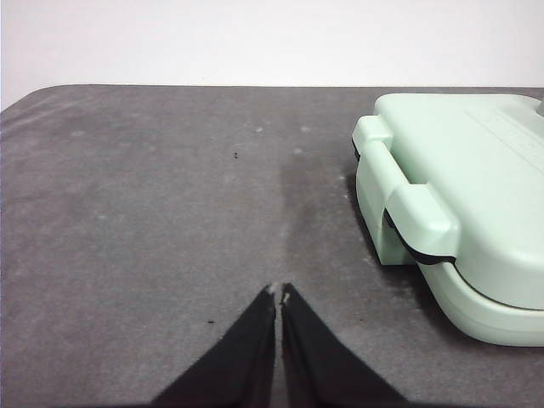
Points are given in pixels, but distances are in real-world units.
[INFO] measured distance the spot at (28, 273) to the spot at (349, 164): 32.8 cm.
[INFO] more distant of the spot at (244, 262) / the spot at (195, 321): The spot at (244, 262).
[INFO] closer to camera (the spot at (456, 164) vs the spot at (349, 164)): The spot at (456, 164).
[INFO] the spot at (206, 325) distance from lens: 25.7 cm.
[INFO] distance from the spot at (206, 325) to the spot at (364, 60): 57.9 cm.
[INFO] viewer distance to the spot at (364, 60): 68.5 cm.
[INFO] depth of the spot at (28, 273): 29.4 cm.
